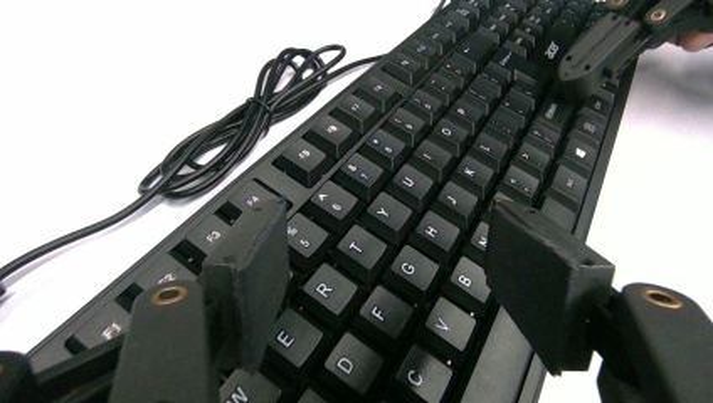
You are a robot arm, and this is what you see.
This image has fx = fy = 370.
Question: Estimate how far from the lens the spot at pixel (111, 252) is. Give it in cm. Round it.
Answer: Around 14 cm

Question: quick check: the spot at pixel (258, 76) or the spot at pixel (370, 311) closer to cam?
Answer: The spot at pixel (370, 311)

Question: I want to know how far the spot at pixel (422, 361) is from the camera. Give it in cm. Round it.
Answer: Around 11 cm

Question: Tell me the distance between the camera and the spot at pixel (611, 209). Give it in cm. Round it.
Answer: Around 18 cm

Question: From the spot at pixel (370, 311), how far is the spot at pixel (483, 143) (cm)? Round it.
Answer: Around 10 cm

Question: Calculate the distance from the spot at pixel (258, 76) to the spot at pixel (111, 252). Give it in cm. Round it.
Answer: Around 12 cm

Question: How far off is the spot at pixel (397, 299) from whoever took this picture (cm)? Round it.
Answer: Around 12 cm

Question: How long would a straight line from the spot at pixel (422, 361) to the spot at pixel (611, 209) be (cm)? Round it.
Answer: Around 14 cm

